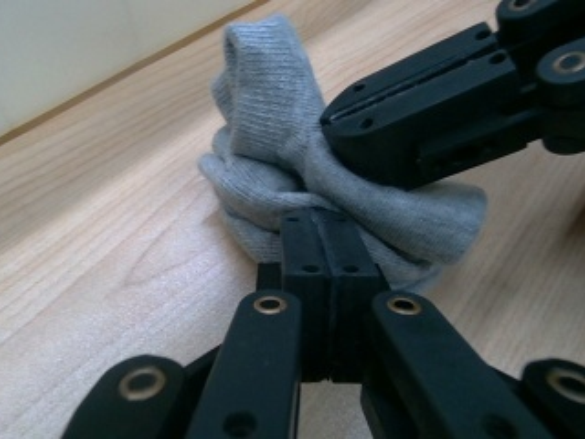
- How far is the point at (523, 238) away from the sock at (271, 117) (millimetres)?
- 102 millimetres.
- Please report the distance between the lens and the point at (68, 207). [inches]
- 5.1 inches.
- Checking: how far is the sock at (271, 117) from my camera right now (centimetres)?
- 8.8 centimetres.
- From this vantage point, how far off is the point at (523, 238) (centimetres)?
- 13.9 centimetres.
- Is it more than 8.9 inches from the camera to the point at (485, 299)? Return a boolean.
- False
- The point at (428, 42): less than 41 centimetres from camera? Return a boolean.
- True
